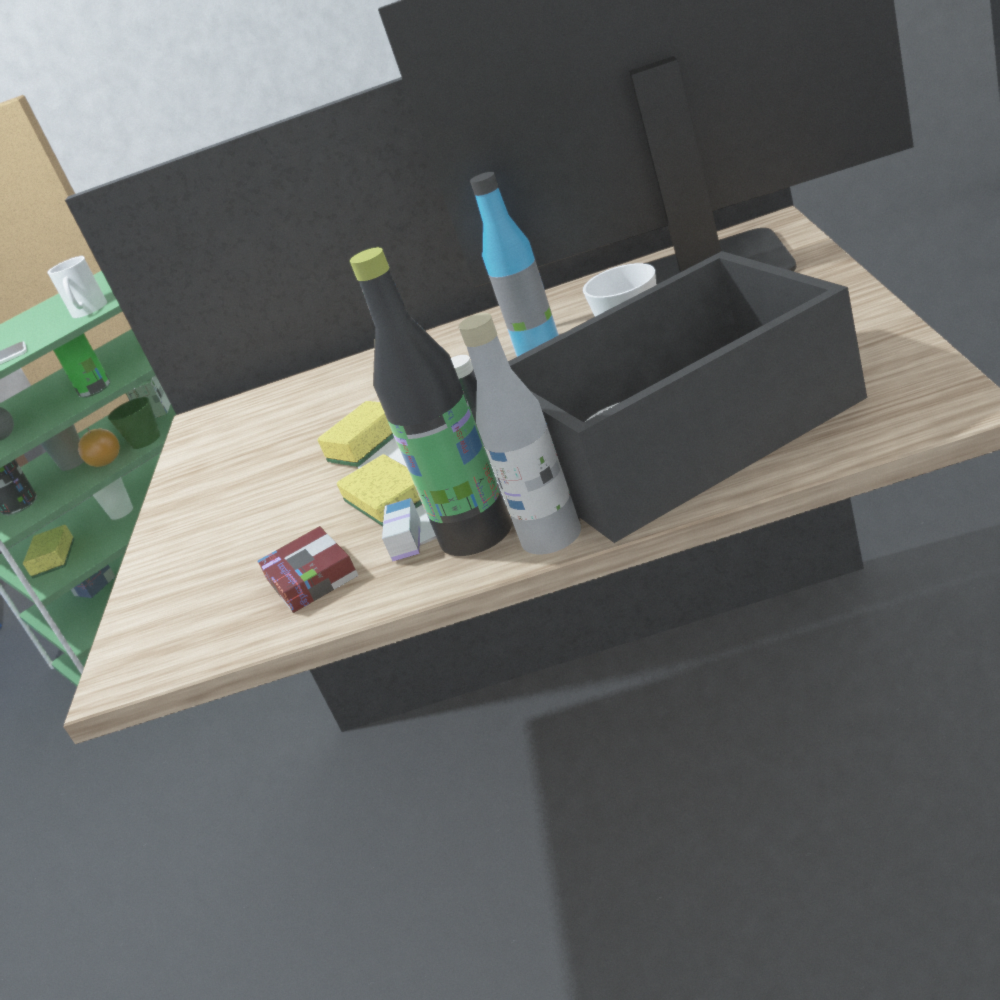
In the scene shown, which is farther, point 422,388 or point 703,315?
point 703,315

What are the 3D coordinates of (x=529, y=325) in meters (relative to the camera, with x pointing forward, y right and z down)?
(1.449, 0.037, -0.217)

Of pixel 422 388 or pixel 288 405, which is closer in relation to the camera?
pixel 422 388

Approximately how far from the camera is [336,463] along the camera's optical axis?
139.0cm

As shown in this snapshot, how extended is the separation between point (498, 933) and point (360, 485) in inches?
28.16

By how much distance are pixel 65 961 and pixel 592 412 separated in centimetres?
126.8

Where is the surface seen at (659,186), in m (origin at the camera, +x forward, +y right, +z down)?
(1.435, 0.197, -0.387)

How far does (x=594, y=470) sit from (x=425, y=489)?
6.67 inches

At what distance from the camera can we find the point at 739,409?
3.530 feet

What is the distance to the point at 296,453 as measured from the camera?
1.459 m

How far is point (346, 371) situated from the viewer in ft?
5.374

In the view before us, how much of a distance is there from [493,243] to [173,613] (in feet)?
1.883

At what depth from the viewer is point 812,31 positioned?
1.370 meters

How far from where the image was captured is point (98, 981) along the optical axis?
5.778 ft

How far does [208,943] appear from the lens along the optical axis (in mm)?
1755

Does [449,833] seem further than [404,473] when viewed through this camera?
Yes

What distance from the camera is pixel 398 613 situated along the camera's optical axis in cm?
108.8
